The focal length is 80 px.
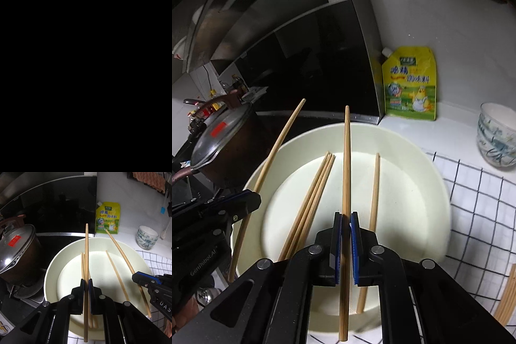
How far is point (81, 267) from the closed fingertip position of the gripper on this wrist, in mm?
129

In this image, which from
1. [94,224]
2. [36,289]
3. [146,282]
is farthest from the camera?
[94,224]

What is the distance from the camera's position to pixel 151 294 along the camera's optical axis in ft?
0.23

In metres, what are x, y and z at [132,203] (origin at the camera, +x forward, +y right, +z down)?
(0.291, 0.232, -0.282)

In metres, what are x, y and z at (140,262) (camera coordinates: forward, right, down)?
(0.217, 0.174, 0.012)

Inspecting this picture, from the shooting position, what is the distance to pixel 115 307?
59 mm

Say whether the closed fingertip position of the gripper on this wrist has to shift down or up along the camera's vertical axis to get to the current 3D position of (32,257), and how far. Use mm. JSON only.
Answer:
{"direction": "up", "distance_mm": 42}

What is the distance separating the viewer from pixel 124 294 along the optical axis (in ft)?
0.65

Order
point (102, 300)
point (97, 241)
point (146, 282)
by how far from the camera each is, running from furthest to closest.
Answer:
point (97, 241)
point (146, 282)
point (102, 300)

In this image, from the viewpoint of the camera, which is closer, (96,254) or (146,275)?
(146,275)

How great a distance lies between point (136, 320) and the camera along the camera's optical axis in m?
0.04

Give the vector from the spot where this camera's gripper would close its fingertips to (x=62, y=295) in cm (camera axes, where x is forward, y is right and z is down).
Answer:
(7.0, -6.5, 6.2)

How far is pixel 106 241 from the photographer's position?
268mm

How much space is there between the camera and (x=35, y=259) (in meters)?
0.19

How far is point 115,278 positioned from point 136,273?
10.4 centimetres

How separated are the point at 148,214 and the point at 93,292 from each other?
1.622 feet

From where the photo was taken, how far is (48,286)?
0.562ft

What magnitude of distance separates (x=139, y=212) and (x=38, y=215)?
54.3 cm

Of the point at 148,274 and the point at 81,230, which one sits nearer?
the point at 148,274

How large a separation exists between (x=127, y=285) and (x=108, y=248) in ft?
0.48

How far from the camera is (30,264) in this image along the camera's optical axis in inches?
6.64

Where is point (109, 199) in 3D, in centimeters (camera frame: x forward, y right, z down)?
(31.1, 11.7, -28.8)

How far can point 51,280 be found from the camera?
0.635 ft

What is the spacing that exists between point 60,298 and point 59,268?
0.09 meters

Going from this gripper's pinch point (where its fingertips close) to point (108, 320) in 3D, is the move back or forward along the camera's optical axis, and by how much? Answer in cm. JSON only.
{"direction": "back", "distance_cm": 8.5}

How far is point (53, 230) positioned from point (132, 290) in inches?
18.05

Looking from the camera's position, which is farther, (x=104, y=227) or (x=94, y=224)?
(x=104, y=227)
